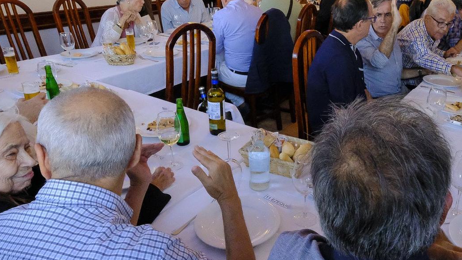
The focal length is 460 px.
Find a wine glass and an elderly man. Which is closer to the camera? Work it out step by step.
Wine glass: at (302, 184), depth ≈ 132.7 cm
Elderly man: at (338, 61), depth ≈ 207.9 cm
Compare the depths: 132.7 < 207.9
Closer to the camera: wine glass
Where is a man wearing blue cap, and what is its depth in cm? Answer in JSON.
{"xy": [234, 36], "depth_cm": 304.4}
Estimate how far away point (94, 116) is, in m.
1.030
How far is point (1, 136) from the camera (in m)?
1.212
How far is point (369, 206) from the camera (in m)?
0.806
